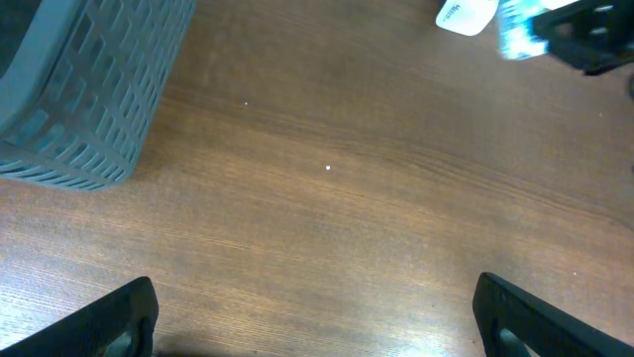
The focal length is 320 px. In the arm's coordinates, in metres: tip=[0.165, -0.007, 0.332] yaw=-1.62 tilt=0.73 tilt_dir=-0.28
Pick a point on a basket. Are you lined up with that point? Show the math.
Basket: at (84, 72)
Going straight down, the gripper lands at: (262, 268)
Gap right in the picture ≈ -0.152 m
Gap up in the picture ≈ 0.145 m
Picture right, in the arm's axes = (cos(yaw), sin(yaw)) = (cos(-1.62), sin(-1.62)) = (-0.049, -0.999)
Picture up, in the arm's axes = (-sin(yaw), cos(yaw)) = (0.999, -0.049)
Move = gap right × picture right + gap up × picture up = -0.152 × (-0.049, -0.999) + 0.145 × (0.999, -0.049) = (0.152, 0.145) m
Goal = tip + move = (0.165, -0.007) + (0.152, 0.145) = (0.317, 0.138) m
Distance to move = √(0.152² + 0.145²) = 0.210 m
Lined up (within 0.02 m)? 0.210 ≥ 0.02, so no
